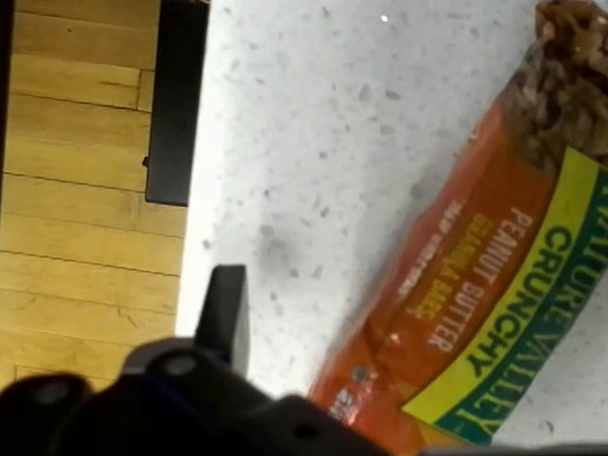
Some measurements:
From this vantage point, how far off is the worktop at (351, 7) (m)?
0.171 meters, roughly.
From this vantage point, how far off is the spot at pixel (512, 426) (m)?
0.186 meters, roughly.
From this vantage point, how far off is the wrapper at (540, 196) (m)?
0.149 meters, roughly.
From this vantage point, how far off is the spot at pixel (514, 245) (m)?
0.151 meters, roughly.
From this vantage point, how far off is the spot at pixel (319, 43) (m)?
0.173 meters, roughly.
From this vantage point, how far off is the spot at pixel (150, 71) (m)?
1.021 meters, roughly.
